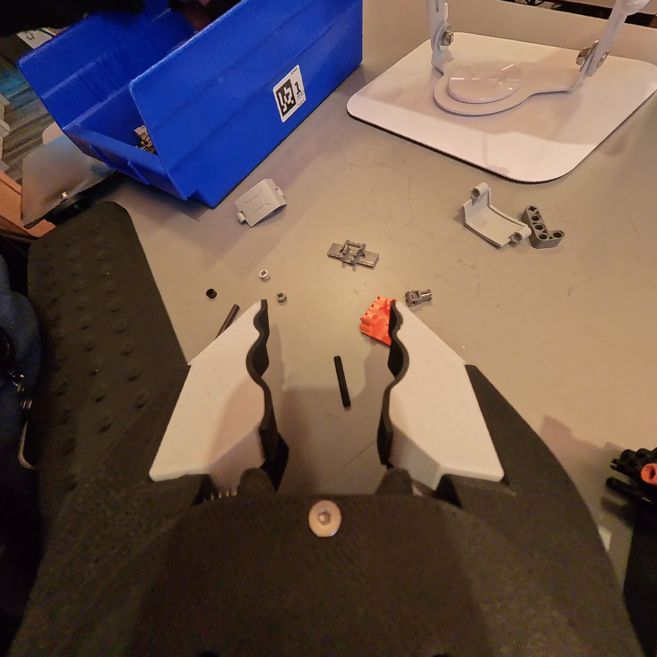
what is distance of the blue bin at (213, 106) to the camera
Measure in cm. ~21.8 cm
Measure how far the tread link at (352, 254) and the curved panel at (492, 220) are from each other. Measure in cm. ~10.1 cm
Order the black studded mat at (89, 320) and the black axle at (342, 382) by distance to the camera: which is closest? the black axle
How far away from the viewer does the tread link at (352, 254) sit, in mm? ~207 mm
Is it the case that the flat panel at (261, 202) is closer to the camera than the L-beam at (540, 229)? no
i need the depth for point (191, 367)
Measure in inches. ~3.5 in
